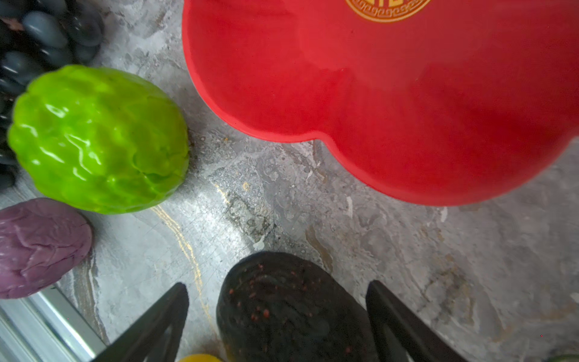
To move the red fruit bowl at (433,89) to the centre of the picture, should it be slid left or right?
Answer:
left
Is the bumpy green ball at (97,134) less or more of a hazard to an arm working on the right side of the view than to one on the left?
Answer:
less
